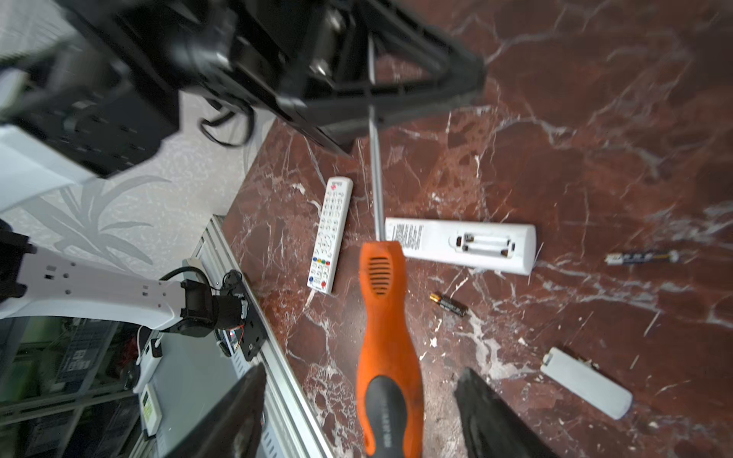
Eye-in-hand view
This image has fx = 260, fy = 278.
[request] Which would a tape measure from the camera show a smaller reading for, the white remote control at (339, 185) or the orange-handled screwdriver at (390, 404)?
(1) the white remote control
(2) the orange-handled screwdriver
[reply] 2
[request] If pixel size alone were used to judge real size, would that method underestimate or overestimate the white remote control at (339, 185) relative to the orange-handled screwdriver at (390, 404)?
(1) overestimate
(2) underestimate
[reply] 2
